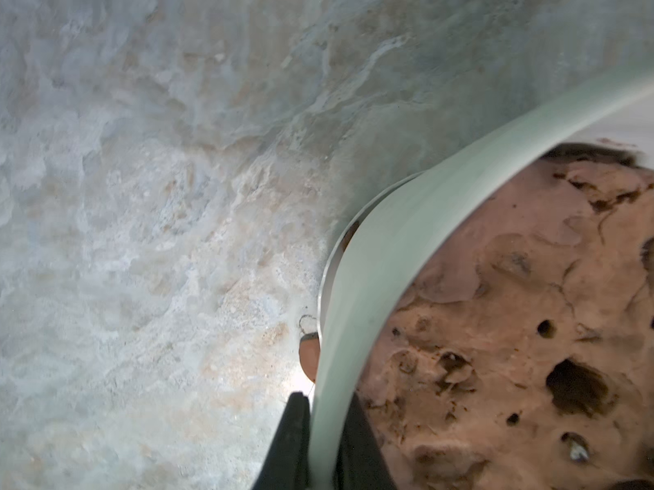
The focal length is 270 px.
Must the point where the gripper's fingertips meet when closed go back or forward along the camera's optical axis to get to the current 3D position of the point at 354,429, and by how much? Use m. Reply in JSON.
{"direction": "back", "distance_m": 0.022}

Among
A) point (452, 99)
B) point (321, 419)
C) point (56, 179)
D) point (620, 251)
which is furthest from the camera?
point (56, 179)

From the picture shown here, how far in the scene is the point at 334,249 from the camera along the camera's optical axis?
0.752ft

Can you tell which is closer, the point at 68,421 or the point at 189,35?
the point at 189,35

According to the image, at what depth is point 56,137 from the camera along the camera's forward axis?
0.236 meters

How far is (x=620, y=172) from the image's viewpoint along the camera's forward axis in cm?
9.5

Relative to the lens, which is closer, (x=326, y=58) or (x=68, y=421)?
(x=326, y=58)

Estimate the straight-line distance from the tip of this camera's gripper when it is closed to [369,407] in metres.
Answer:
0.035

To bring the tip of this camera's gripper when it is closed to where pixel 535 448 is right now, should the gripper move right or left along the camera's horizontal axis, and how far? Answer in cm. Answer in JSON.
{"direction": "right", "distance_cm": 8.4}

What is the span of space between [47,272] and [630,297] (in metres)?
0.391

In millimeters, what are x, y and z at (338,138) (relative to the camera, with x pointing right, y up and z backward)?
(9, 81, -224)

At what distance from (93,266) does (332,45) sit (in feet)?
0.889

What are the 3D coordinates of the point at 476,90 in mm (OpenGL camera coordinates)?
(116, 112, -216)

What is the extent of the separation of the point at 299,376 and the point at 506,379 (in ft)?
0.579

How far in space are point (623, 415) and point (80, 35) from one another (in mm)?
405

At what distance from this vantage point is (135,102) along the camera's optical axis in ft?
0.754

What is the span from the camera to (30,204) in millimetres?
242

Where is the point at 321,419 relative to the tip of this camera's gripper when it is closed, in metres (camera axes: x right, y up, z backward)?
(0.000, 0.011, 0.027)

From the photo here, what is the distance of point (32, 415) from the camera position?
261 millimetres

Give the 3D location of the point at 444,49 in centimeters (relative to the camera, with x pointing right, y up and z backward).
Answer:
(9.1, 14.1, -21.5)

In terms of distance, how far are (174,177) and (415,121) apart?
20.4cm

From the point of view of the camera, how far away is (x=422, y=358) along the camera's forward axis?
0.116 m

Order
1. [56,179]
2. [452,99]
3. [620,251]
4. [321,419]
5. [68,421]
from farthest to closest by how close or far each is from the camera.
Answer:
[68,421]
[56,179]
[452,99]
[620,251]
[321,419]

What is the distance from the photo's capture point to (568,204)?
0.097 meters

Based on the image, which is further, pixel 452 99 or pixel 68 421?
pixel 68 421

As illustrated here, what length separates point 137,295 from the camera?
245 millimetres

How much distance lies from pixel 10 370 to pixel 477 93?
1.567 ft
